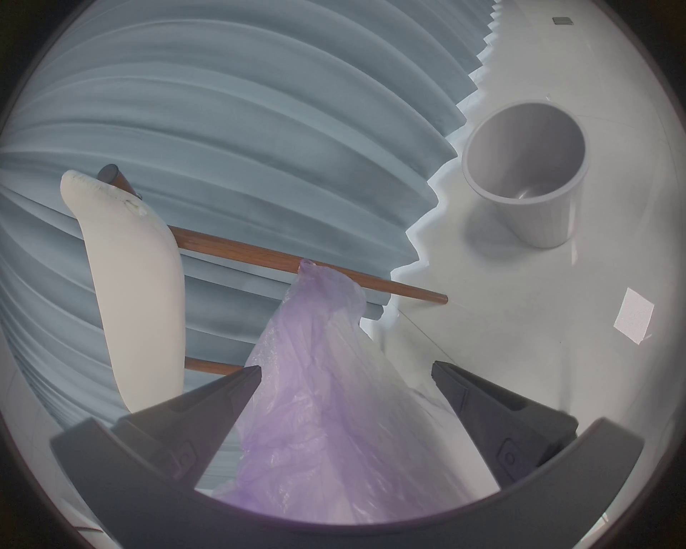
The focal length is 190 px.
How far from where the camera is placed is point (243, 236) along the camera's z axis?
16.61 inches

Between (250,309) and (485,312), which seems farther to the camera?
(250,309)

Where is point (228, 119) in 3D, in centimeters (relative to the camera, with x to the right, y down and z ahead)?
(-26.5, -36.2, 30.8)

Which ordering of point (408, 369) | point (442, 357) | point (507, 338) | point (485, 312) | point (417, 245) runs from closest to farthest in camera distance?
point (507, 338) → point (485, 312) → point (442, 357) → point (408, 369) → point (417, 245)

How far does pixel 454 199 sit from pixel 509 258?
281 mm

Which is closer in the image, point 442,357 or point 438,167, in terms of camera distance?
point 442,357

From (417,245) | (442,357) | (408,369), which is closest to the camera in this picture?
(442,357)

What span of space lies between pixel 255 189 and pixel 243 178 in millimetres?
42

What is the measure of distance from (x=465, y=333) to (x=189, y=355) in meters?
0.782

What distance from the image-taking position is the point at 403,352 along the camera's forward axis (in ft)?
1.877

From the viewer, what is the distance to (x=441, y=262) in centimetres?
53.8

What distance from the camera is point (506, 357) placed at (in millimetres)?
304

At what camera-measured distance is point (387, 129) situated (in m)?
0.449

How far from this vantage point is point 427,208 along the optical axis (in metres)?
0.556

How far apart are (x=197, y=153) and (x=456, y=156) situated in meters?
0.746

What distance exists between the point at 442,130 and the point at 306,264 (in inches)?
27.70

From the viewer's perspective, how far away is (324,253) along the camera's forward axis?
53.0 centimetres

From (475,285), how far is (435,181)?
0.411 meters

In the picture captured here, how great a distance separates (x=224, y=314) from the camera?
45.2 centimetres

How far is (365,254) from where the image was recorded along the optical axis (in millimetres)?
536

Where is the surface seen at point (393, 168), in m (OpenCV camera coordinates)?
(0.139, -0.290, 0.455)

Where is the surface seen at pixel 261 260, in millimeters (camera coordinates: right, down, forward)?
(-107, -19, 233)
